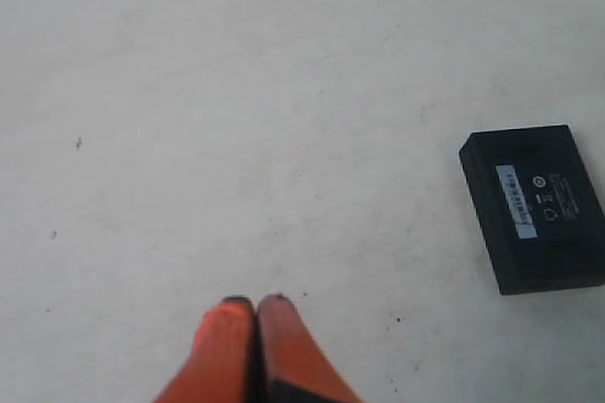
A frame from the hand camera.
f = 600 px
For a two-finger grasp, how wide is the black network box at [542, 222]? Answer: Around 5.7 centimeters across.
